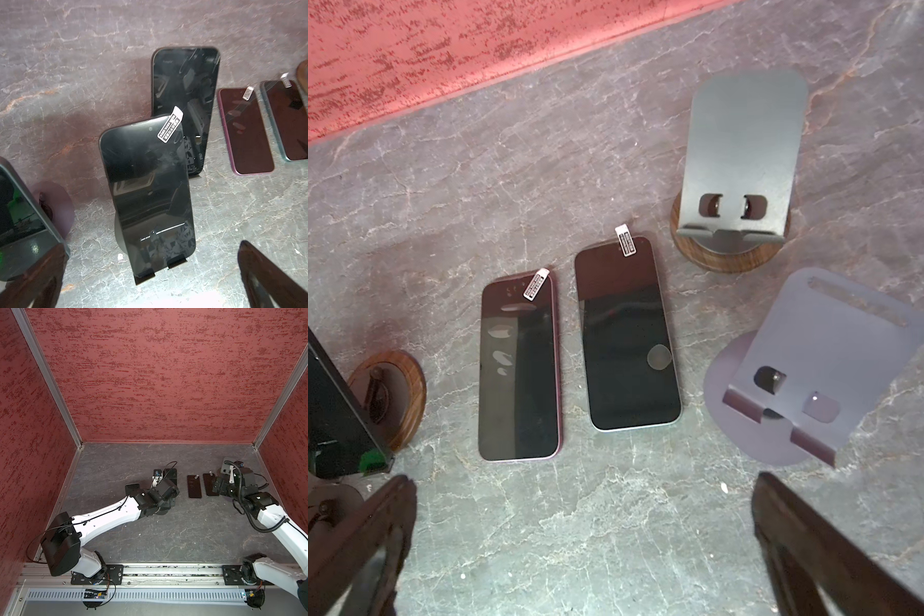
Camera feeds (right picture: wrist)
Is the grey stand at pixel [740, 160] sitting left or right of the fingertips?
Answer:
right
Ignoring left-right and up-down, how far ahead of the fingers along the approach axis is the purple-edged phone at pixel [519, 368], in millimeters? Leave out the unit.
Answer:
178
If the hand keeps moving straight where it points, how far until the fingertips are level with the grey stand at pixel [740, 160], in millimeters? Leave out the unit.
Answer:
182
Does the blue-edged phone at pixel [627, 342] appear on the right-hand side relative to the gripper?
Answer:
yes
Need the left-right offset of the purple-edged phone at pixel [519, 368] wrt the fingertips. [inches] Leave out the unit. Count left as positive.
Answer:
2
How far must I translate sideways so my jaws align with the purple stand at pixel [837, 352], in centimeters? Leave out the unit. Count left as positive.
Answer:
-13
